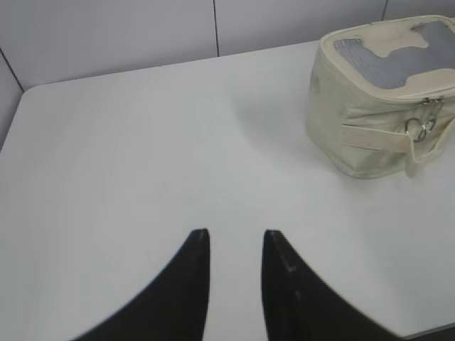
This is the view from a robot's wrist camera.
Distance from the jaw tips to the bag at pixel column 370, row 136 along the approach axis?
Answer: 11.5 inches forward.
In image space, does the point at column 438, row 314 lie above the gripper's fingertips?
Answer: No.
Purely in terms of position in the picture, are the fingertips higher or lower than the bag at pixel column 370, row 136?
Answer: The fingertips are lower in the picture.
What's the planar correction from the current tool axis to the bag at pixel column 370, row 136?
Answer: You'd move 6.3 inches right and 1.8 inches down.
